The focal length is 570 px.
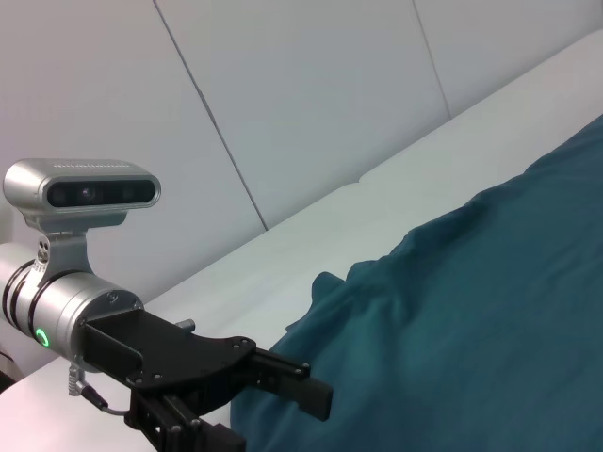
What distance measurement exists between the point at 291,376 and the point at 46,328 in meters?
0.150

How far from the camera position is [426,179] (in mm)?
785

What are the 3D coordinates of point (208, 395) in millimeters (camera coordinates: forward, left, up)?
(306, 52, -89)

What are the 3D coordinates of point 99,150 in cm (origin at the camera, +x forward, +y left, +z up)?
(76.8, 27.7, 10.4)

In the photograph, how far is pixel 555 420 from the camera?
345 millimetres

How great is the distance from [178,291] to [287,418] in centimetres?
41.0

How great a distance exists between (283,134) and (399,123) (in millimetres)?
209

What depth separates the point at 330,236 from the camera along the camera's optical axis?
75.3cm

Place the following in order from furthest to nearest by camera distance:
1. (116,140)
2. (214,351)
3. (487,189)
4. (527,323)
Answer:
(116,140), (487,189), (527,323), (214,351)

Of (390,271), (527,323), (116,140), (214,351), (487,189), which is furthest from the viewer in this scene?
(116,140)

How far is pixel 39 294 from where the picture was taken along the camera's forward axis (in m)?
0.356

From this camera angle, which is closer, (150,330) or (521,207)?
(150,330)

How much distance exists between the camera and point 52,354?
79.5 centimetres

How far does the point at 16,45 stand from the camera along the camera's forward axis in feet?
2.294

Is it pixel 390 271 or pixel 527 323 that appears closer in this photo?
pixel 527 323

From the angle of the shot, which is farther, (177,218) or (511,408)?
(177,218)

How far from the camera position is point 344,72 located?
2.924 ft

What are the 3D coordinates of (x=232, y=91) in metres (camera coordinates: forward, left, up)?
(0.825, 0.107, 0.197)

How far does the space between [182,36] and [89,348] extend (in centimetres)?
55.6

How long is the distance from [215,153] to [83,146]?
0.584ft

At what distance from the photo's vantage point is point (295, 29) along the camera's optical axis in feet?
2.765

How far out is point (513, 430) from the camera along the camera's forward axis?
0.350 meters

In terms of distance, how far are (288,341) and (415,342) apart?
4.76 inches
